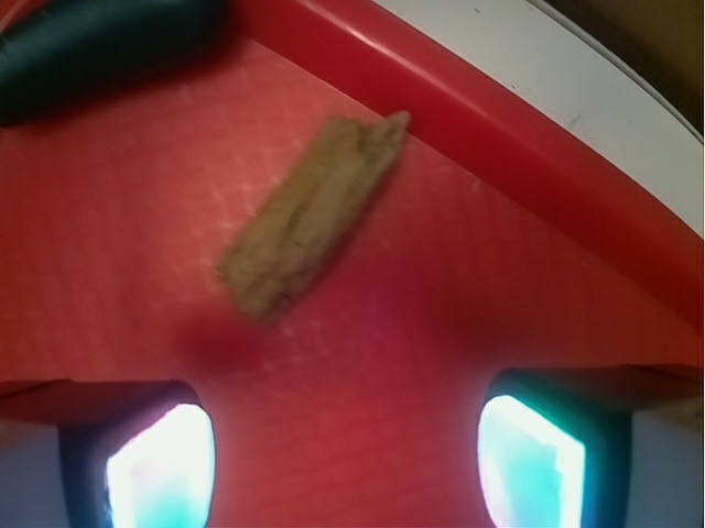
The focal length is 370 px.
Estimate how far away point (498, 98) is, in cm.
9.0
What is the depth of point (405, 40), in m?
0.087
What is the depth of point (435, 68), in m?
0.088
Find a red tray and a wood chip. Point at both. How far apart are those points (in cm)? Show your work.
Red tray: at (505, 250), depth ≈ 11.1 cm
Wood chip: at (280, 252), depth ≈ 9.1 cm
Gap in the image plane ≈ 6.6 cm
Depth gap = 11.1 − 9.1 = 2.0 cm
Straight-line distance = √(gap in the image plane² + depth gap²) = √(6.6² + 2.0²) = 6.9 cm
